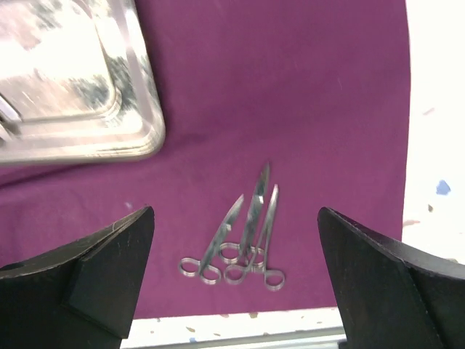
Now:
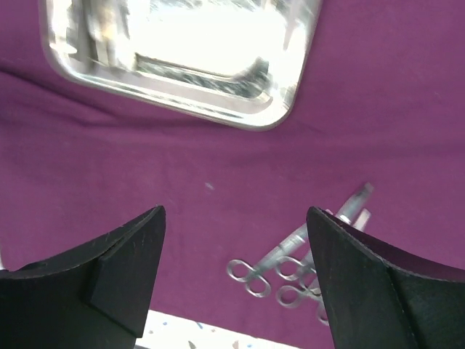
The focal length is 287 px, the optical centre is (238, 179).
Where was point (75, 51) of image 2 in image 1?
out of view
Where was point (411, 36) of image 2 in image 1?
out of view
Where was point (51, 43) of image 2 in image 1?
out of view
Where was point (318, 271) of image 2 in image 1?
on the gripper
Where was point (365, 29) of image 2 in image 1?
out of view
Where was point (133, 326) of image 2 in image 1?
on the gripper
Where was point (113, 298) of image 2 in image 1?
on the gripper
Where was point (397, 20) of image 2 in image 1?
out of view
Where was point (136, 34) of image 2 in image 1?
out of view
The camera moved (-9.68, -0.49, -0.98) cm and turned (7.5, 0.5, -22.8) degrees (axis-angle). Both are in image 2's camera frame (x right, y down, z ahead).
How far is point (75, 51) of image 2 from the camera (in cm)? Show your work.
Match in image 1: out of view, so can't triangulate
Depth by eye ~ 27.9 cm
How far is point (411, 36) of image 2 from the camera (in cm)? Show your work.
Match in image 1: out of view, so can't triangulate
Depth by eye ~ 20.9 cm
